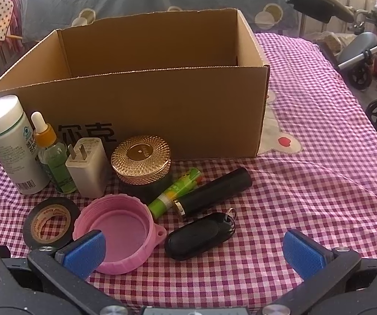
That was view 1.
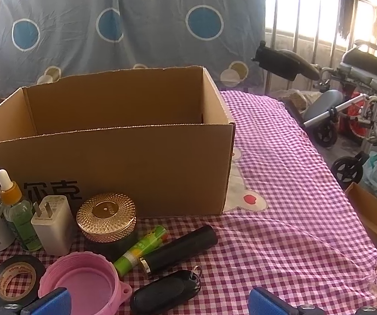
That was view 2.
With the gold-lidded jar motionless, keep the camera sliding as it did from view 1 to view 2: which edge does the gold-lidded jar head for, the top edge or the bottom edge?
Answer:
the bottom edge
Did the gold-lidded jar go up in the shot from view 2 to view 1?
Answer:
yes
